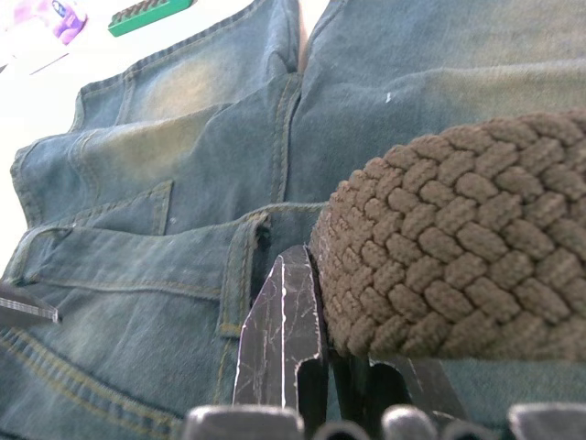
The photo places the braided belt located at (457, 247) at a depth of 5.4 centimeters.
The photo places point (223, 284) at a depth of 16.5 centimeters.
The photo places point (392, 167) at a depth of 6.3 centimeters.
